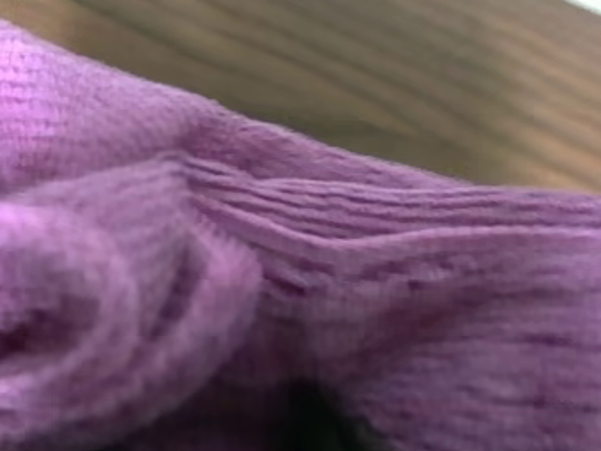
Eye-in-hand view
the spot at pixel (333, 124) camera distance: 16.8 centimeters.
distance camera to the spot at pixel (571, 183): 19.7 centimeters.
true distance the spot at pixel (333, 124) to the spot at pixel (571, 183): 8.2 centimeters.
